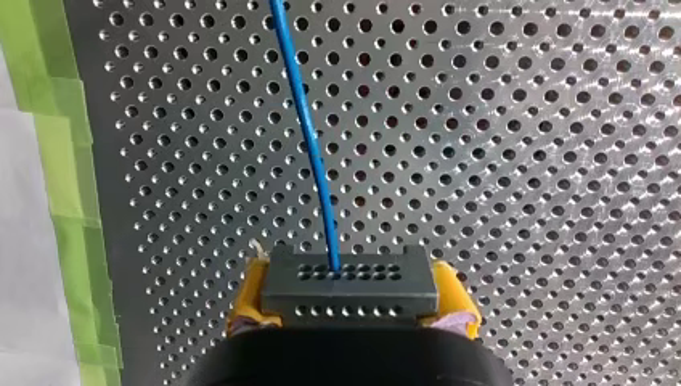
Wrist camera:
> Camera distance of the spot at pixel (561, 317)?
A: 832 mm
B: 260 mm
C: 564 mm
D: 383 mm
D
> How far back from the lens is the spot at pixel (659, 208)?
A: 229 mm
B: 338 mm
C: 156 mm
B
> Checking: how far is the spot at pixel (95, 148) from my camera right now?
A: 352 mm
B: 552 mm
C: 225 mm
A
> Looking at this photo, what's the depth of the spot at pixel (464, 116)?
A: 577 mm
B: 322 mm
B
